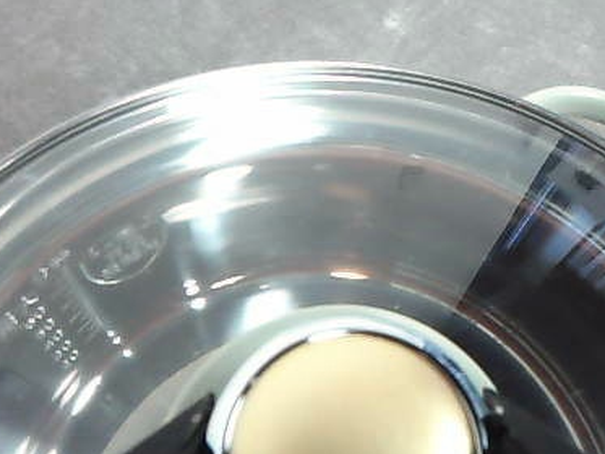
For pixel <208, 383> and pixel <463, 389>, whose distance to the camera is larger?
1) pixel <208, 383>
2) pixel <463, 389>
1) pixel <208, 383>
nearer the camera? pixel <310, 394> or pixel <65, 341>
1) pixel <310, 394>
2) pixel <65, 341>
1) pixel <310, 394>
Is pixel <343, 333> nearer to the camera than pixel <521, 73>, or the other way round?
1) pixel <343, 333>
2) pixel <521, 73>
1) pixel <343, 333>
Looking at this photo, what's the depth of pixel <372, 380>?
1) 11cm
2) 23cm
3) 48cm
1) 11cm
How long would a straight line from pixel <65, 341> to pixel <463, 389> be?
1) 32cm
2) 14cm
3) 21cm
2) 14cm
Please determine how far apart pixel <521, 73> and pixel <208, 383> are.
1) 17cm
2) 31cm
2) 31cm
Based on this photo, what's the distance between pixel <372, 380> and pixel <310, 394>? Report lengths in cm. Round it.
1cm.
